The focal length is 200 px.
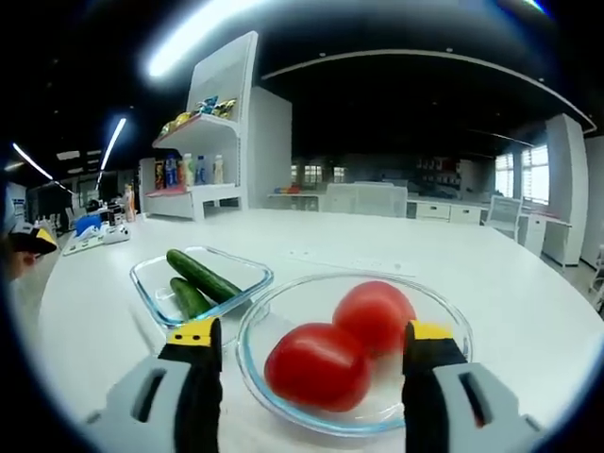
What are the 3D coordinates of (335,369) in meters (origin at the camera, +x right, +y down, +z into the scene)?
(0.013, 0.077, 0.088)

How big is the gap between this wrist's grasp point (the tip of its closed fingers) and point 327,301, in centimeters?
8.5

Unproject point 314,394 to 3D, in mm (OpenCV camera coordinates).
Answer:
(1, 91, 80)

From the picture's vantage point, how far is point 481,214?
5.511 feet

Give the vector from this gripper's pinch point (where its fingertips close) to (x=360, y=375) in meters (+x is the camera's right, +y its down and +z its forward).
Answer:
(0.017, 0.030, -0.039)

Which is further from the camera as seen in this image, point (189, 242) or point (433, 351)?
point (189, 242)

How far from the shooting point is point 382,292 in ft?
0.476

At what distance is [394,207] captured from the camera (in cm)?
93.3

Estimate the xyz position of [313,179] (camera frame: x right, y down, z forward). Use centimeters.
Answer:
(2.8, -92.7, 378.9)

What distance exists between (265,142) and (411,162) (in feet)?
8.321

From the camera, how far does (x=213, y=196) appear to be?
930 mm

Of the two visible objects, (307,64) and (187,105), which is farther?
(307,64)

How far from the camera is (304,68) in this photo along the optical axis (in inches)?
95.68

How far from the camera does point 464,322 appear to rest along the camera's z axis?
10.3cm

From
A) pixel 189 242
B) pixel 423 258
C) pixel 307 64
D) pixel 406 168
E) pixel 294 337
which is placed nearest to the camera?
pixel 294 337

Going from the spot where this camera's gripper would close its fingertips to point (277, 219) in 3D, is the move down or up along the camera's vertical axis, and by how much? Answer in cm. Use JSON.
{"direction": "up", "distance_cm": 9.1}

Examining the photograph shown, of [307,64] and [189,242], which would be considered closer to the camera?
[189,242]

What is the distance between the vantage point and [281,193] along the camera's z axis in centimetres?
276.4

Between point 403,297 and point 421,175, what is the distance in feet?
11.855

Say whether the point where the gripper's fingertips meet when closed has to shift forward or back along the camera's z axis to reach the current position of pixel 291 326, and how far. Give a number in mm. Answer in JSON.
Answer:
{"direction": "forward", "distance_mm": 81}

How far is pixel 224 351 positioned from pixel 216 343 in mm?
109

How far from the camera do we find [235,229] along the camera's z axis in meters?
0.683

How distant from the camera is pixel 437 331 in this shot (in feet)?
0.245

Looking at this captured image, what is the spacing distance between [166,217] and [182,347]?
4.095 feet

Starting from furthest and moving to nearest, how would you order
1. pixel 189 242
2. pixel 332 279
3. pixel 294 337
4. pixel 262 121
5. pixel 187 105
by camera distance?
pixel 262 121, pixel 187 105, pixel 189 242, pixel 332 279, pixel 294 337

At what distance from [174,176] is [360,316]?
122.8 cm

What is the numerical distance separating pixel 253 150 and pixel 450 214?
2.753 m
